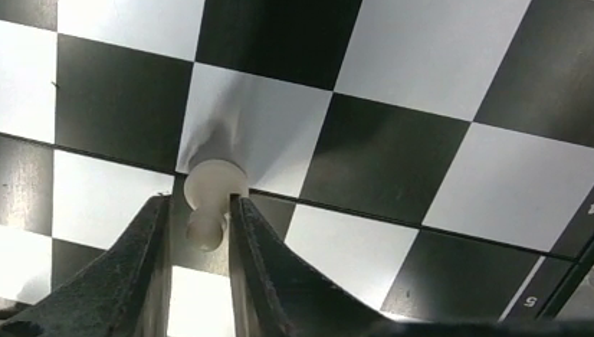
(1) How far off is the cream-white pawn near [216, 180] from whoever took this picture (mm)? Format: JSON
Solution: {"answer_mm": 148}
(2) How far off is pixel [173, 234] from whoever took this picture (mm)? Format: JSON
Solution: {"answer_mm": 167}
(3) How far off is pixel [131, 183] from whoever took this picture (mm)? Format: JSON
Solution: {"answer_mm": 157}
(4) How far off is pixel [544, 241] from whoever took this picture (mm)? Format: JSON
Solution: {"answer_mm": 164}
(5) How far off is pixel [219, 169] from whoever took this picture (mm)? Format: JSON
Solution: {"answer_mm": 149}
(6) How far off is pixel [580, 98] from whoever took this picture (mm)? Format: JSON
Solution: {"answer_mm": 140}
